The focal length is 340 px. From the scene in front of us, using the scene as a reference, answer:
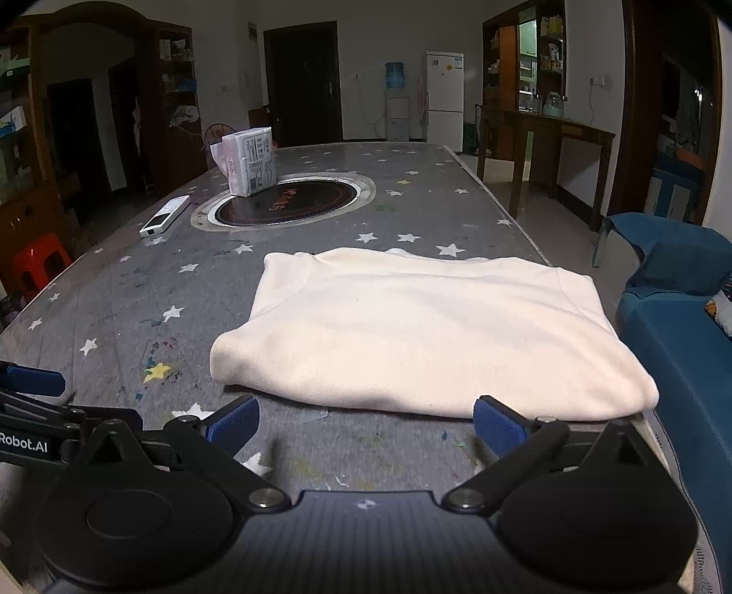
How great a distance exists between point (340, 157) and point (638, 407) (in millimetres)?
815

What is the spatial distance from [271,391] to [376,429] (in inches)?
2.51

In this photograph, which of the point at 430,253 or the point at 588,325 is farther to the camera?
the point at 430,253

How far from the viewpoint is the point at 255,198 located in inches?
21.79

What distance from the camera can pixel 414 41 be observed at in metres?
3.40

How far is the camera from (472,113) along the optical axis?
12.680ft

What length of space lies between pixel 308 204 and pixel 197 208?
219 millimetres

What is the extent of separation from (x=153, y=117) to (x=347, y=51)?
264.2 cm

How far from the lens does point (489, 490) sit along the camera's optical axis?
0.192 ft

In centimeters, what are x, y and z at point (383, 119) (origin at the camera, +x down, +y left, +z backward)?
(-272.9, -24.0, -412.5)

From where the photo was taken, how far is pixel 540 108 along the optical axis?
206.3cm

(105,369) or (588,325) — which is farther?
(105,369)

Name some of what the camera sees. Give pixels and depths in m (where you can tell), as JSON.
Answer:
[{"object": "grey star-patterned table", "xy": [137, 293], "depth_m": 0.307}, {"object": "blue sofa", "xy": [677, 320]}, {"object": "red stool", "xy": [39, 263]}, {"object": "cream garment", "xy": [426, 329], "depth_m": 0.203}]

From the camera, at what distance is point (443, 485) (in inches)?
5.86

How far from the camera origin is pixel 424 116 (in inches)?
152.45

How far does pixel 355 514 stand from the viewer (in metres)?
0.05

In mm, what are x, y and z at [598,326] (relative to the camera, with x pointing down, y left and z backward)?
(6, -156, -190)
